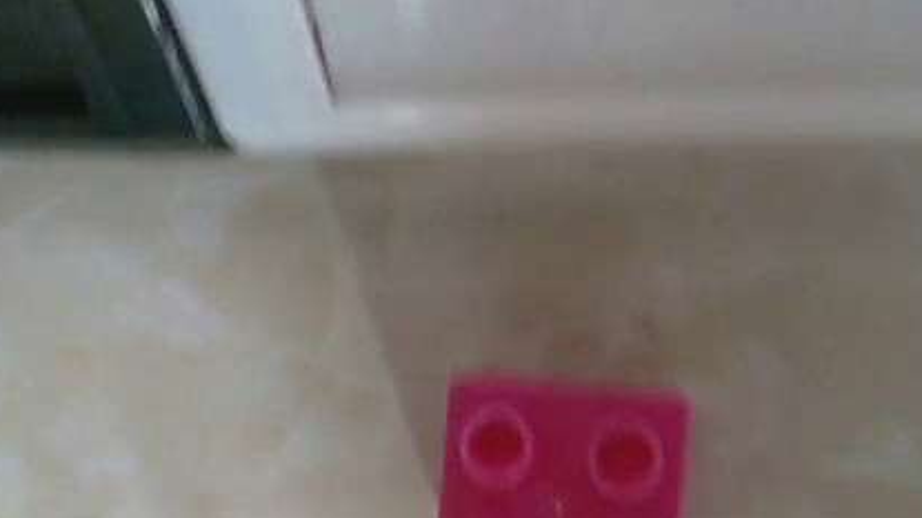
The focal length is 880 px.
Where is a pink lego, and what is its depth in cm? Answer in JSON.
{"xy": [563, 476], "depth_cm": 11.2}
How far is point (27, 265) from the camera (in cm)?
14.8
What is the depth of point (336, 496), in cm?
13.9
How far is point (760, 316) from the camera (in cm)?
12.8
